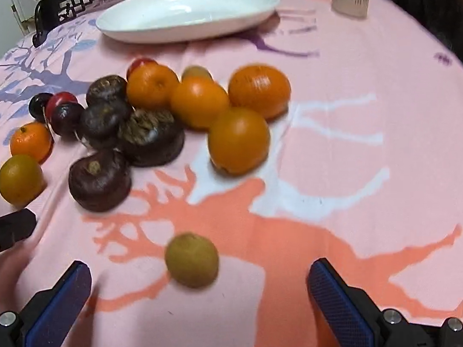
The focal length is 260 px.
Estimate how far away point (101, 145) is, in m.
0.177
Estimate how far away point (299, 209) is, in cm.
13.5
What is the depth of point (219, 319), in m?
0.108
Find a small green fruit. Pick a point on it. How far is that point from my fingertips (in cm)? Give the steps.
Where the fingertips would meet: pixel (204, 259), depth ~ 12.9 cm
Small green fruit: pixel (191, 259), depth ~ 10.8 cm
Ahead = object depth - fingertip depth = 10.8 - 12.9 = -2.1 cm
Right of the fingertips ~ -0.5 cm
Down from the fingertips ~ -0.6 cm
Straight-line distance = sqrt(ahead**2 + right**2 + down**2) = sqrt((-2.1)**2 + (-0.5)**2 + (-0.6)**2) = 2.2 cm
